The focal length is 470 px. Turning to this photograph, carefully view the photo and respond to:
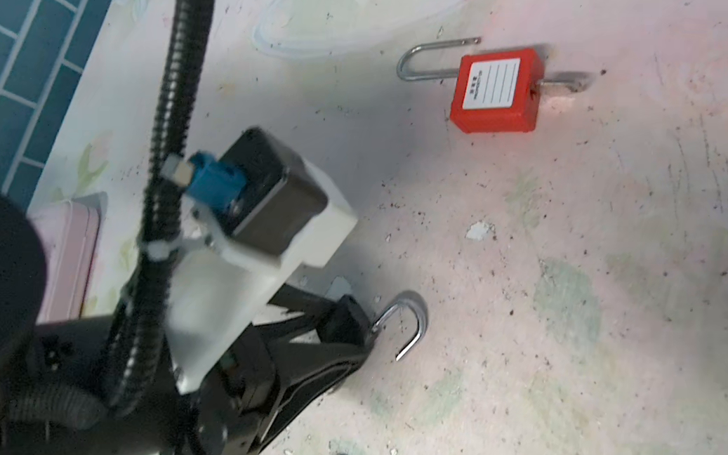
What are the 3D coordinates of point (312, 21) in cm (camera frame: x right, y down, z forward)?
(-3.8, -15.7, 40.3)

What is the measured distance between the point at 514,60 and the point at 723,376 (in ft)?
0.58

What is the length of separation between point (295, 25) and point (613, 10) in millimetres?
260

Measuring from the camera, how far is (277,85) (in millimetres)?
407

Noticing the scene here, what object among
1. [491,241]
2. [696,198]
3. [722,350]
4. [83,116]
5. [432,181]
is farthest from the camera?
[83,116]

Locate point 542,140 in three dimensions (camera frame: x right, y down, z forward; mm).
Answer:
(100, -45, 251)

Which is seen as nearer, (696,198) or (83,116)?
(696,198)

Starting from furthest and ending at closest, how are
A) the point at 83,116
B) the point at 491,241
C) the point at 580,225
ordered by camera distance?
the point at 83,116
the point at 491,241
the point at 580,225

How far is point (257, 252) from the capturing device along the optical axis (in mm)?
177

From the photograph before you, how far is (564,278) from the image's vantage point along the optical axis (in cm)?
22.5

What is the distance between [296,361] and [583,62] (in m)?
0.21

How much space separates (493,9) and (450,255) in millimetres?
151

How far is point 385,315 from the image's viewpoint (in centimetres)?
28.5

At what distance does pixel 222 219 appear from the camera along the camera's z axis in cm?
17.3

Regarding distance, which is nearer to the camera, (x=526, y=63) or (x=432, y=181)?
(x=526, y=63)

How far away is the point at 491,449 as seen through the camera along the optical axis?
22.7cm

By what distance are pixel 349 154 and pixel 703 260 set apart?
22.6 cm

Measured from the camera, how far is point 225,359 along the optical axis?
8.11 inches

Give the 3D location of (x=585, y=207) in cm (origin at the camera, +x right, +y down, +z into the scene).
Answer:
(11.4, -1.0, 22.7)

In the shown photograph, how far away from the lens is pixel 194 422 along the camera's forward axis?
0.21 m

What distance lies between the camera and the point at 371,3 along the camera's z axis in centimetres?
36.6

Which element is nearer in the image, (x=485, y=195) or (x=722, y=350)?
(x=722, y=350)
